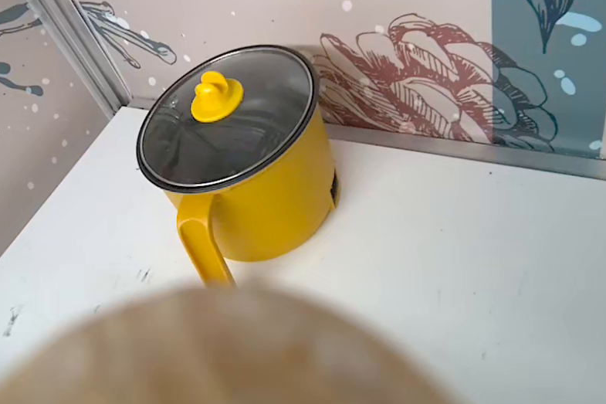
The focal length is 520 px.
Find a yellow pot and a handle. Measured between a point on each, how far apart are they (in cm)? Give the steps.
Yellow pot: at (235, 142), depth: about 42.9 cm
Handle: at (194, 216), depth: about 41.1 cm
Difference across the image: about 6.5 cm
Depth difference = 42.9 - 41.1 = 1.8 cm
Total distance = sqrt(difference across the image^2 + depth difference^2) = sqrt(6.5^2 + 1.8^2) = 6.7 cm
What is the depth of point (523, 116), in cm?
47.3
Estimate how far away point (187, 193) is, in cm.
42.1
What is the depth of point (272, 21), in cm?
56.0
